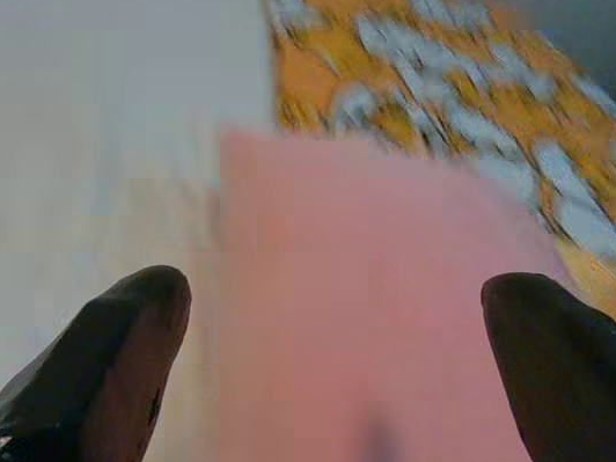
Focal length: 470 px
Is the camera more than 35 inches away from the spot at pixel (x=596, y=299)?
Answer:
No
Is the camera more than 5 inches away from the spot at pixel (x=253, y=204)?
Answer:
Yes
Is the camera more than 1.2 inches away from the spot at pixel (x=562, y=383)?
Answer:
Yes
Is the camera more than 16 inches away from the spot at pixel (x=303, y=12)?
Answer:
Yes
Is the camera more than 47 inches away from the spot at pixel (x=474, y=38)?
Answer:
No
